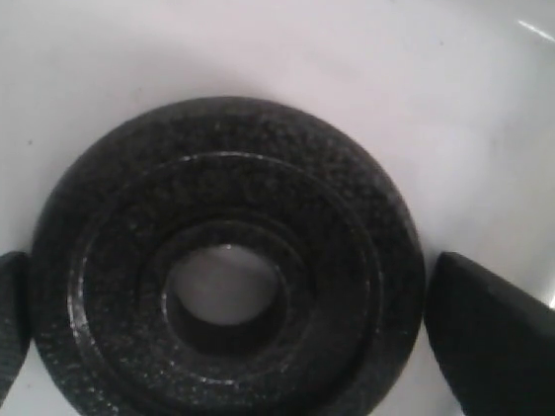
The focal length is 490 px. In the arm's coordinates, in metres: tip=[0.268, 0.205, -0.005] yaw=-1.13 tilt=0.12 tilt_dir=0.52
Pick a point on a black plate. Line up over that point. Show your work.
Black plate: pixel (230, 199)
Going straight down, the gripper lands at: (235, 287)
Gap right in the picture ≈ -0.002 m
Gap up in the picture ≈ 0.027 m
Picture right, in the arm's axes = (cos(yaw), sin(yaw)) = (cos(-1.13), sin(-1.13)) = (0.427, -0.904)
Picture up, in the arm's axes = (-sin(yaw), cos(yaw)) = (0.904, 0.427)
Move = gap right × picture right + gap up × picture up = -0.002 × (0.427, -0.904) + 0.027 × (0.904, 0.427) = (0.024, 0.013) m
New position = tip + move = (0.268, 0.205) + (0.024, 0.013) = (0.292, 0.218) m
Length of the move = √(0.024² + 0.013²) = 0.027 m
Lined up already (within 0.02 m)? 0.027 ≥ 0.02, so no
